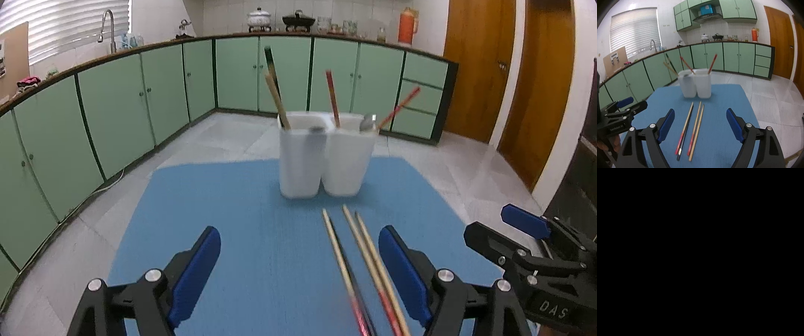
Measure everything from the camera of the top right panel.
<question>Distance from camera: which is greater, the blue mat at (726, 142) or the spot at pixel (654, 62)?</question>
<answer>As for the blue mat at (726, 142) and the spot at pixel (654, 62), the farther away is the spot at pixel (654, 62).</answer>
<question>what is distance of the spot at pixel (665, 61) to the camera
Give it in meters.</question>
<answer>The spot at pixel (665, 61) appears at a camera distance of 1.504 meters.</answer>
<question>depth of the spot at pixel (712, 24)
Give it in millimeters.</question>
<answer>Seen from the camera, the spot at pixel (712, 24) lies at a depth of 1774 millimeters.</answer>
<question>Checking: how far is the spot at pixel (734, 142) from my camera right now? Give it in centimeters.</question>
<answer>Along the camera's viewing axis, the spot at pixel (734, 142) is 17.6 centimeters out.</answer>
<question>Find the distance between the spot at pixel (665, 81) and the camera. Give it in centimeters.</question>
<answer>The estimated depth of the spot at pixel (665, 81) from the camera is 160.3 centimeters.</answer>
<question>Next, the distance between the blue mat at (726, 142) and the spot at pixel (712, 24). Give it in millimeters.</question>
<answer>The actual distance between the blue mat at (726, 142) and the spot at pixel (712, 24) is close to 2600 millimeters.</answer>
